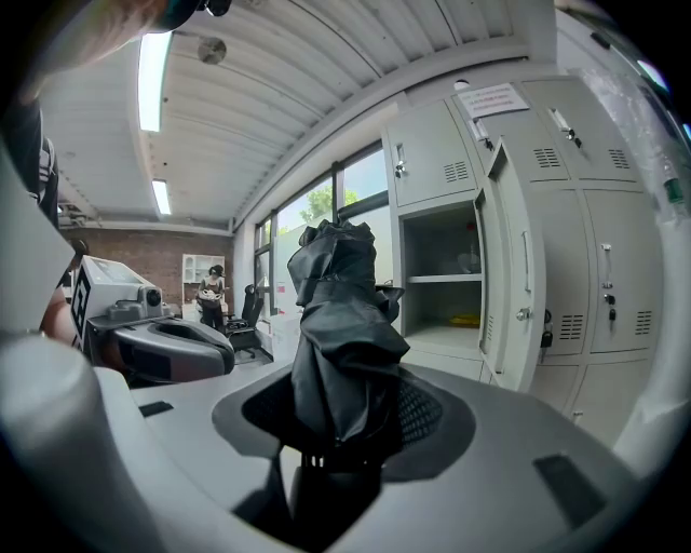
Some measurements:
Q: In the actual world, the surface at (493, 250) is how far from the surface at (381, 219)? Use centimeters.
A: 125 cm.
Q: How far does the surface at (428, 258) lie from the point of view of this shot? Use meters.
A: 0.77 m.
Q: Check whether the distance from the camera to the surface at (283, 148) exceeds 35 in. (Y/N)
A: Y.
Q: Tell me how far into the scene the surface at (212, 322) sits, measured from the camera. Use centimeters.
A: 214 cm.
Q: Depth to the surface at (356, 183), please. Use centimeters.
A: 162 cm.
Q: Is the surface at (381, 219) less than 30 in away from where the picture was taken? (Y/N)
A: N.
